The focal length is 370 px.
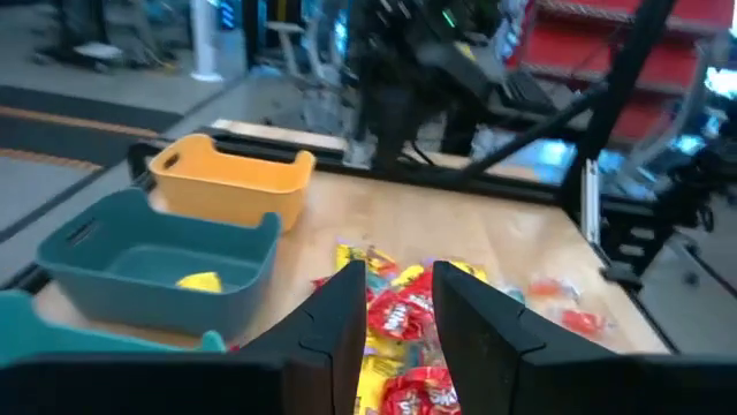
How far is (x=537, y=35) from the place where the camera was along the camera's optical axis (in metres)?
2.312

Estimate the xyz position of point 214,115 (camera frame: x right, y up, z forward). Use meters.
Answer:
(-1.258, 0.766, 2.983)

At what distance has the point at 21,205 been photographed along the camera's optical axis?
1732mm

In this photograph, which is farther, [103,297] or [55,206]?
[55,206]

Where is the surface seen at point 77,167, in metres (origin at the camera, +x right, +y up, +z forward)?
(-1.642, 0.244, 2.063)

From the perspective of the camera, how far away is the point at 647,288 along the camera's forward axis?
1947mm

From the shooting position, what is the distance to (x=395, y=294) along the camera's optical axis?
440 mm

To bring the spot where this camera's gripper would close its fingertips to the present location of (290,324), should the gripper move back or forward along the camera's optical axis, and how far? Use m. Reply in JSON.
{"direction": "back", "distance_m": 0.043}

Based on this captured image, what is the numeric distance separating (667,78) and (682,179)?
2.337m

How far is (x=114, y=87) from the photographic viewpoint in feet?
10.416

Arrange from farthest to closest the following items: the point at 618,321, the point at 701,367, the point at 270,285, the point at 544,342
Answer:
the point at 618,321 → the point at 270,285 → the point at 544,342 → the point at 701,367

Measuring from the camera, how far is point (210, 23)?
3433 millimetres

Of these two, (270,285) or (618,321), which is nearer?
(270,285)

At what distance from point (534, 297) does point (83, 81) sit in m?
4.018

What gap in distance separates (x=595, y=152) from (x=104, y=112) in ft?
10.492

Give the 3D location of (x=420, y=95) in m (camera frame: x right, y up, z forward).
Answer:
(0.044, 0.103, 0.330)

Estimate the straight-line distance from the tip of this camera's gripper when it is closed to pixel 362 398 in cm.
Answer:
26.6

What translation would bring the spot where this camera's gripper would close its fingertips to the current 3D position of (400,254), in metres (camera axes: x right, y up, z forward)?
(0.031, -0.042, 0.427)

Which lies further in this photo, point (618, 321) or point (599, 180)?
point (599, 180)

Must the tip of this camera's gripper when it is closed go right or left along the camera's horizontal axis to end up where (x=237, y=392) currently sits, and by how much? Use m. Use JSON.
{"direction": "left", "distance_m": 0.023}

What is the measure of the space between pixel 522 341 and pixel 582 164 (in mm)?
747

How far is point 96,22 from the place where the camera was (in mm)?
3517

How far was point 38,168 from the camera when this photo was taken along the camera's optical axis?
2.004m

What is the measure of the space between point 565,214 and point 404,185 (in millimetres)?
320

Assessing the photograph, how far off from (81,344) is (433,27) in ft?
1.333

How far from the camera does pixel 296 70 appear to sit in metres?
3.015

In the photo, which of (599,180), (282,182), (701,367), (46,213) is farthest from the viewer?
(46,213)
